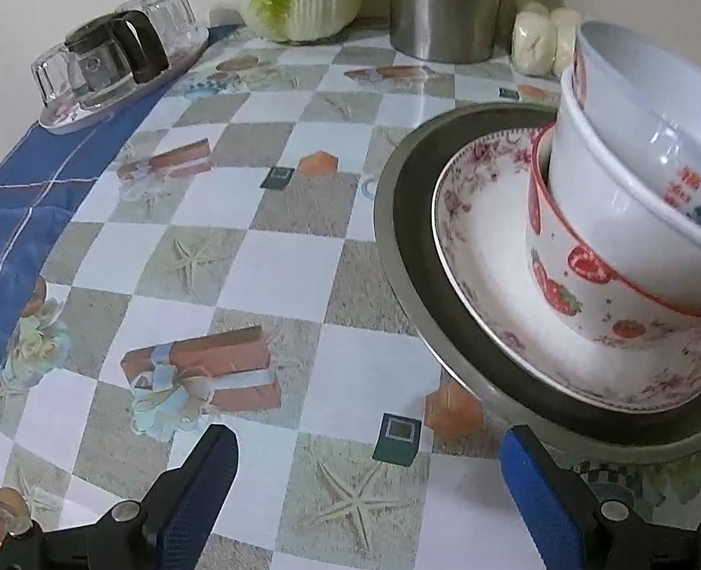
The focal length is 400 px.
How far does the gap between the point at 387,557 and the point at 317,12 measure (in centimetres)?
49.2

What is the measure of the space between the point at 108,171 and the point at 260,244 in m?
0.204

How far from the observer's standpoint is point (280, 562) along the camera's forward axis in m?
0.151

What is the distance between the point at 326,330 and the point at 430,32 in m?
0.351

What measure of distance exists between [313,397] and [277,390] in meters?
0.019

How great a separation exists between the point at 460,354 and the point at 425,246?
0.178ft

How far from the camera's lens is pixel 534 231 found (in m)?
0.153

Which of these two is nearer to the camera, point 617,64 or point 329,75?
point 617,64

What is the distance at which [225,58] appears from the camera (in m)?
0.427

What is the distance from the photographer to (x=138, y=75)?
393 millimetres

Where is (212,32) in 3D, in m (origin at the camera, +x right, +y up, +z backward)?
(-0.213, 0.395, -0.503)

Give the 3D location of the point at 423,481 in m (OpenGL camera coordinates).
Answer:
(0.034, -0.092, -0.170)

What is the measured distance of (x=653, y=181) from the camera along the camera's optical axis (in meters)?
0.087

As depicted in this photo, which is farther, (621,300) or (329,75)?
(329,75)

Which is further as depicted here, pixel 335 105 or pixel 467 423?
pixel 335 105

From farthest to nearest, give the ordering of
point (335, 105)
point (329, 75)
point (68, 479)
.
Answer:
point (329, 75) > point (335, 105) > point (68, 479)

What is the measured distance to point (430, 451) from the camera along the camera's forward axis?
0.582 feet

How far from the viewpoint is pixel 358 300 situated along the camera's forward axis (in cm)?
22.7

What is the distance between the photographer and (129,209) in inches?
11.27

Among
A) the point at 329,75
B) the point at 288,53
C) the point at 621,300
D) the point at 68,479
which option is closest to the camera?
the point at 621,300

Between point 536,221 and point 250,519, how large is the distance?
185 millimetres

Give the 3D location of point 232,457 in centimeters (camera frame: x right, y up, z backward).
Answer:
(-3.5, -5.0, -10.6)

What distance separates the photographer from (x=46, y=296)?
247 millimetres
